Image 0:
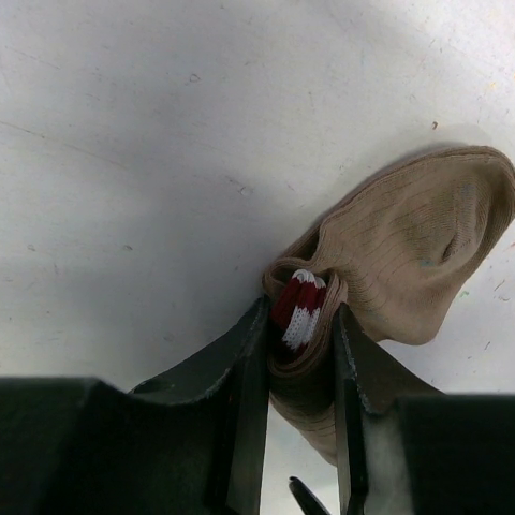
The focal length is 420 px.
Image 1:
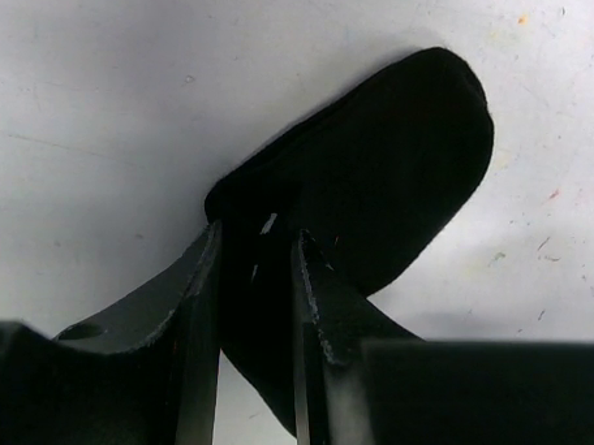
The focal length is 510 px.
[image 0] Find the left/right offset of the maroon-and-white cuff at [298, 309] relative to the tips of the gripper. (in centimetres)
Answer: left: 0.1 centimeters
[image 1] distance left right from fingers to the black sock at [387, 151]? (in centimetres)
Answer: right: 4.1 centimeters
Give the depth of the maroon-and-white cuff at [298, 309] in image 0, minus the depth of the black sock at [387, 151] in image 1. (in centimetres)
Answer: -3.7 centimeters
